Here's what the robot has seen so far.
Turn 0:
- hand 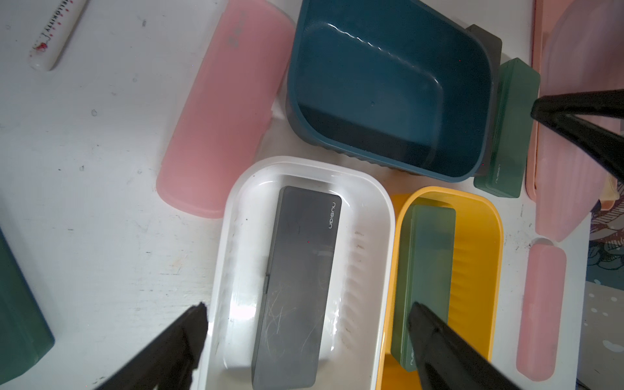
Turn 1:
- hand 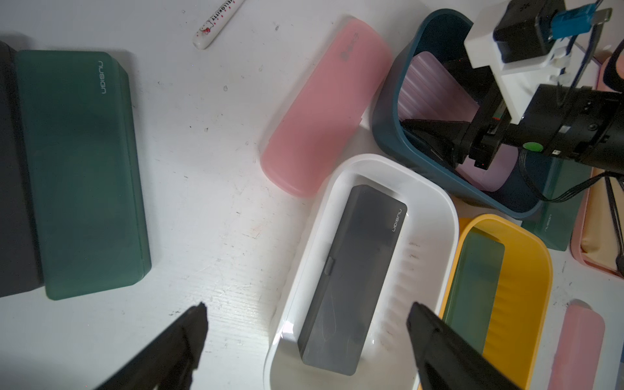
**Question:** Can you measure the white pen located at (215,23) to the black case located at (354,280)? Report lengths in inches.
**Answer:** ~11.9 inches

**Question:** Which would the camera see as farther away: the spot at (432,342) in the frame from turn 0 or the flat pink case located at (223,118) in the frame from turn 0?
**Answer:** the flat pink case located at (223,118) in the frame from turn 0

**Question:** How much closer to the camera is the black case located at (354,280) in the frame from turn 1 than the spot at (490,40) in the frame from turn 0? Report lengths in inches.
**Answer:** 2.9 inches

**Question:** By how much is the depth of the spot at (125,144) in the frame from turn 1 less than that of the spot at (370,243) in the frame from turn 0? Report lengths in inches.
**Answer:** 1.9 inches

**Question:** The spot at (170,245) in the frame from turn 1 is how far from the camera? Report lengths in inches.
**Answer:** ~8.9 inches

